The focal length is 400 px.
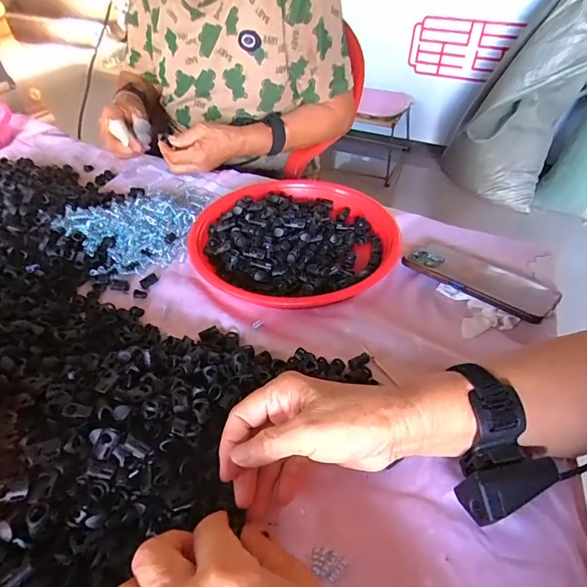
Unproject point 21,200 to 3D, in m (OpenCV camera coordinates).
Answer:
(-0.349, -0.119, 0.522)

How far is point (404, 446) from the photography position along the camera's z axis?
0.265 meters

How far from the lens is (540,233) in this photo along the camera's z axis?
4.900 feet

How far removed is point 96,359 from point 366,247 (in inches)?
13.08

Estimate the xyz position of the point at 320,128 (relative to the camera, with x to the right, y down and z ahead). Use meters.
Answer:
(0.049, -0.296, 0.721)

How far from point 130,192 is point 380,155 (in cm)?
167.1

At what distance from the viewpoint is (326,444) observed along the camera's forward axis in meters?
0.244

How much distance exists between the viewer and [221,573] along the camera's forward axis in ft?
0.613

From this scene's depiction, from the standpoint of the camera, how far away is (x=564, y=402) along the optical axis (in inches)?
11.30

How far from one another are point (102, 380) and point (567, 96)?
1.663m

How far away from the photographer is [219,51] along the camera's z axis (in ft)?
2.231

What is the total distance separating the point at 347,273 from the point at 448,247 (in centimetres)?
15.3

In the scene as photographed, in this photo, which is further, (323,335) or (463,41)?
(463,41)

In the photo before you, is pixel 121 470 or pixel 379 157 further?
pixel 379 157

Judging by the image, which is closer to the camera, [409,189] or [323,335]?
[323,335]

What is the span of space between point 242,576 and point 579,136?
5.422ft

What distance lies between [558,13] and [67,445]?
159.5cm

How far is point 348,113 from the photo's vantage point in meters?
0.741

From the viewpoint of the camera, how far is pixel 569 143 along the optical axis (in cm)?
136.5

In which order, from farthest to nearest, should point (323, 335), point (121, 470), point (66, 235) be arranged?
point (66, 235), point (323, 335), point (121, 470)

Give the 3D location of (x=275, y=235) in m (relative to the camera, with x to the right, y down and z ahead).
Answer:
(-0.022, -0.070, 0.482)

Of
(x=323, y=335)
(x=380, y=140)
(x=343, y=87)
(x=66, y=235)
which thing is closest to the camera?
(x=323, y=335)

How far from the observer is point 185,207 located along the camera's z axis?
56.5 centimetres
